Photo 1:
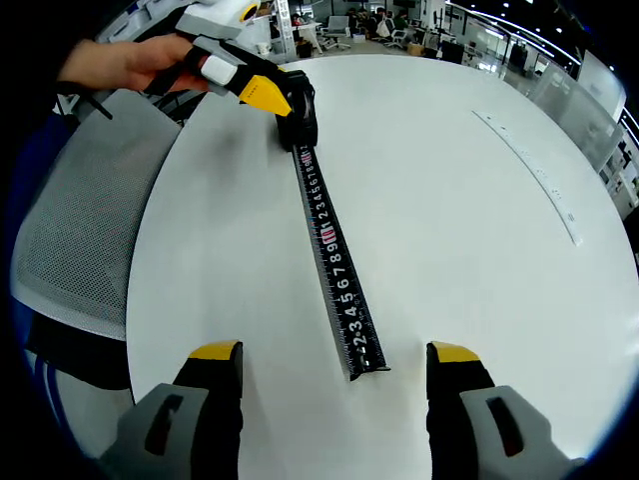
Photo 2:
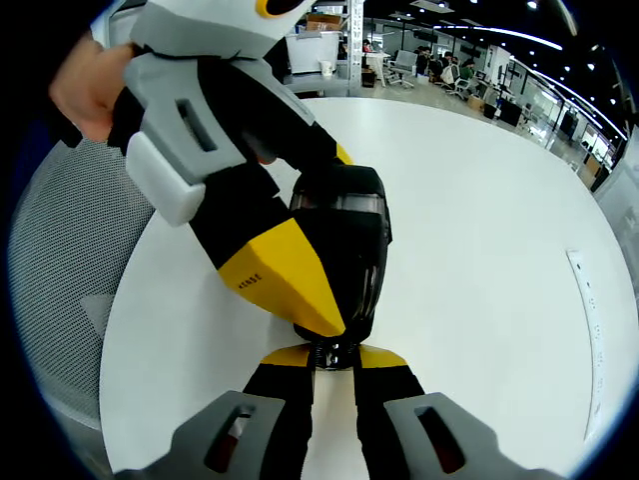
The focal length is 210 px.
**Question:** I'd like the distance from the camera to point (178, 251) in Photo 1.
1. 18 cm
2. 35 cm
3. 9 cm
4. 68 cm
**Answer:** 1. 18 cm

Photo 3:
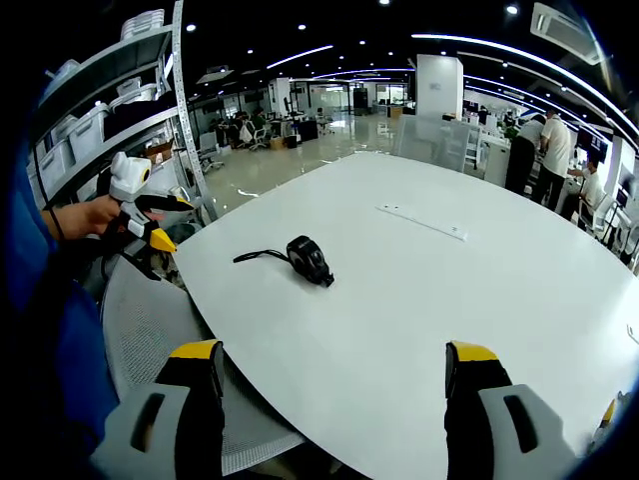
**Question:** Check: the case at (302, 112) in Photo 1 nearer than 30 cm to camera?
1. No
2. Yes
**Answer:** 2. Yes

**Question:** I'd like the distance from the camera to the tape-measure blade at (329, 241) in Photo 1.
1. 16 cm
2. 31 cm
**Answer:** 1. 16 cm

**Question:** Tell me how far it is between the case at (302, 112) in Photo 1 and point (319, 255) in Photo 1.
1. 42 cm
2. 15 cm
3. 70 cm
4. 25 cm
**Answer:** 2. 15 cm

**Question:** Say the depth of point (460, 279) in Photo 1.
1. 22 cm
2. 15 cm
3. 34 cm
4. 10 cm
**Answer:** 2. 15 cm

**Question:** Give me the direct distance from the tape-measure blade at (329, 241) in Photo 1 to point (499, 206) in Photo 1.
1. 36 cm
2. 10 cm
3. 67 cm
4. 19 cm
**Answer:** 4. 19 cm

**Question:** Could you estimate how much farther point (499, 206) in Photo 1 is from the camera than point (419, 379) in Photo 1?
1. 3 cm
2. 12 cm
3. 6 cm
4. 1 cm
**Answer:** 3. 6 cm

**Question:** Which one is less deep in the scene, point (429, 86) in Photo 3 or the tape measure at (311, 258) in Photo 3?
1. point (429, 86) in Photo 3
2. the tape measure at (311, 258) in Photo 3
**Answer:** 2. the tape measure at (311, 258) in Photo 3

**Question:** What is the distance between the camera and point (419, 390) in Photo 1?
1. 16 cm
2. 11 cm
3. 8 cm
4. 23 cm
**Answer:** 2. 11 cm

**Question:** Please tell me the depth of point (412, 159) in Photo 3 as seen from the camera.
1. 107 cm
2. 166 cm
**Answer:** 1. 107 cm

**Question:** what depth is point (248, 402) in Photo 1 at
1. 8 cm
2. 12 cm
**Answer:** 2. 12 cm

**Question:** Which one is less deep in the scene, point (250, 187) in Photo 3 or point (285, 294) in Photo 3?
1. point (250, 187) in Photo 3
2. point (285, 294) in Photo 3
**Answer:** 2. point (285, 294) in Photo 3

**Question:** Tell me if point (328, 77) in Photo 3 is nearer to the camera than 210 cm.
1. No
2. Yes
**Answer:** 1. No

